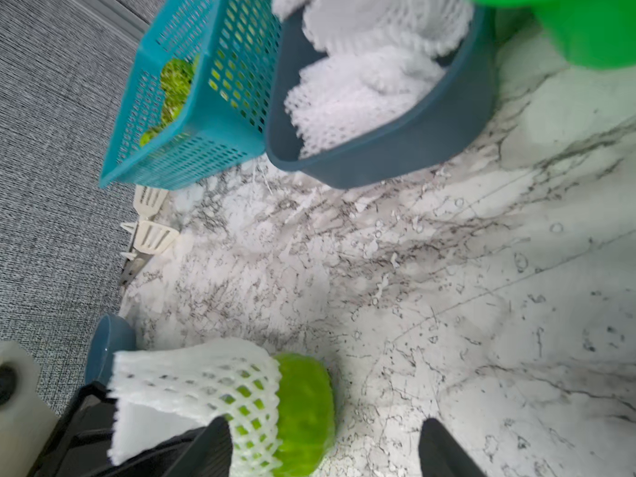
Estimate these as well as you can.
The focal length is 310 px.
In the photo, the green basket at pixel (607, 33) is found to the right of the gripper.
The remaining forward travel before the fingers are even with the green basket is 0.099 metres.
